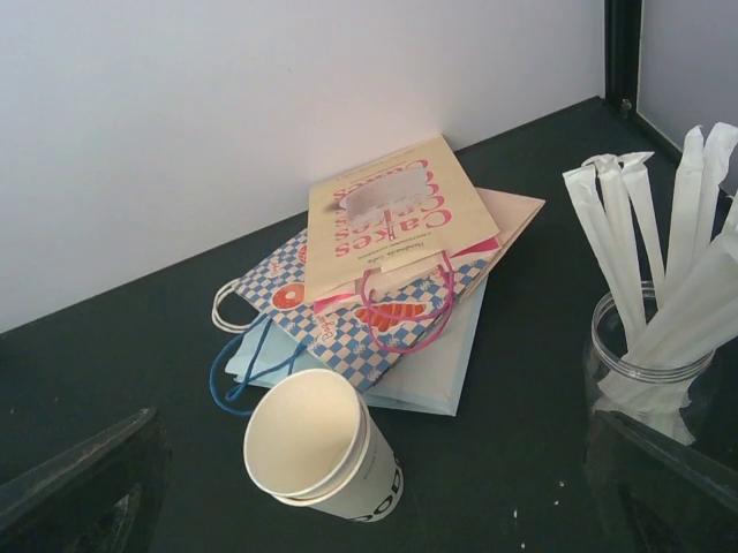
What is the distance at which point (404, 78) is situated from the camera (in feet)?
1.906

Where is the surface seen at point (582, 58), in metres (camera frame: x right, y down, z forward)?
(0.285, -0.287, 0.583)

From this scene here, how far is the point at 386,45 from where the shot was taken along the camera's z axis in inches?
21.65

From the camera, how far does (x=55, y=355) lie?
70.7 centimetres

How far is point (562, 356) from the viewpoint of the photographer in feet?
1.292

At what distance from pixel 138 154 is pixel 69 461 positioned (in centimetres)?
64.5

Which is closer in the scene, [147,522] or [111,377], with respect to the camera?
[147,522]

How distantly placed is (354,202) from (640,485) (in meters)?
0.533

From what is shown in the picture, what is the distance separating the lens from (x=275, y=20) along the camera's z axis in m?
0.518

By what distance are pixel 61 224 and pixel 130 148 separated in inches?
7.54

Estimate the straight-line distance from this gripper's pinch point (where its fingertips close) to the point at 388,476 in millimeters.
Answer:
263

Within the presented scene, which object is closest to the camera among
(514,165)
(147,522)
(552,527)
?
(147,522)

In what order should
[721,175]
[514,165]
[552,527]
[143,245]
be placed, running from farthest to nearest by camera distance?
[143,245] → [514,165] → [552,527] → [721,175]

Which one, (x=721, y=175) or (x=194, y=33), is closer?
(x=721, y=175)

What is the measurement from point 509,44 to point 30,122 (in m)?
0.619

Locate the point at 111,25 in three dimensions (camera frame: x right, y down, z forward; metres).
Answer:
(-0.287, -0.286, 0.505)

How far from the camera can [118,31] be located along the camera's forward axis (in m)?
0.511

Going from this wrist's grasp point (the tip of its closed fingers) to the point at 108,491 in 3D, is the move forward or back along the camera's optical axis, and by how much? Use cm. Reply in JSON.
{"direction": "back", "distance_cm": 2.1}

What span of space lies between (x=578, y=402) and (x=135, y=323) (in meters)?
0.608

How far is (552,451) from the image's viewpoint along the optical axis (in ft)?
1.147

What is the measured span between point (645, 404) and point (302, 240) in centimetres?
43.4

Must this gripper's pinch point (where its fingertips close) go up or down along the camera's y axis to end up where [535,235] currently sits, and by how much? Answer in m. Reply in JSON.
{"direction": "up", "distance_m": 0.079}

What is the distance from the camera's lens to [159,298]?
0.694m

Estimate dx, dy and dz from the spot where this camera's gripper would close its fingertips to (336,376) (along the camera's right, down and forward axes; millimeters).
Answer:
(-22, 35, 220)

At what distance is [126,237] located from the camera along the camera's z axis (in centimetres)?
72.0

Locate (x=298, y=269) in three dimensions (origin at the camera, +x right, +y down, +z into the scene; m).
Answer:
(-0.082, -0.011, 0.560)
